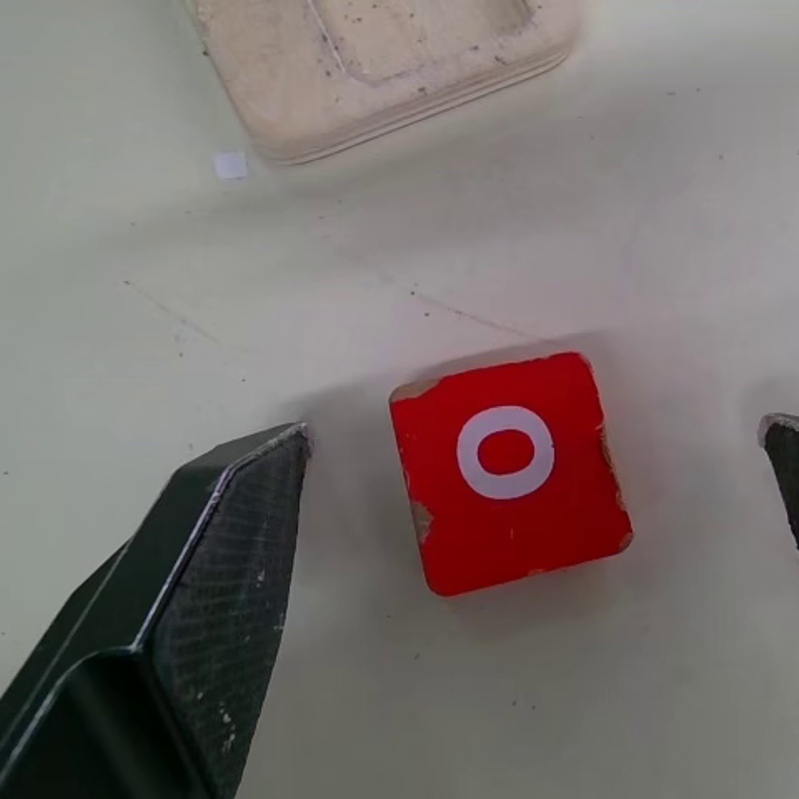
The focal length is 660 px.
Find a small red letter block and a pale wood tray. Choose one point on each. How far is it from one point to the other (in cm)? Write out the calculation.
Small red letter block: pixel (513, 490), depth ≈ 9.2 cm
Pale wood tray: pixel (320, 75), depth ≈ 10.3 cm
Offset in the image plane ≈ 7.1 cm
Depth offset = 10.3 − 9.2 = 1.1 cm
Distance = √(offset in the image plane² + depth offset²) = √(7.1² + 1.1²) = 7.2 cm
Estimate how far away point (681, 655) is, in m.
0.094
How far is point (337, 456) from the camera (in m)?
0.101
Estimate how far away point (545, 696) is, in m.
0.094
